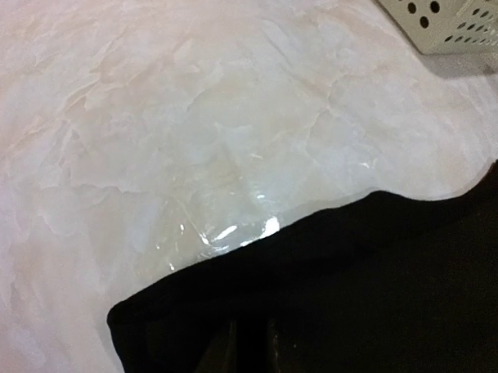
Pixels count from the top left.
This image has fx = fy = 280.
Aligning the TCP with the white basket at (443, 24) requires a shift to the right.
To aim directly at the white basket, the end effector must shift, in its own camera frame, up.
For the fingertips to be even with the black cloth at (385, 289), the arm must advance 0.6 in.
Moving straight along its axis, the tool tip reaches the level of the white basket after 3.9 in.
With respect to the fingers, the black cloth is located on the right.
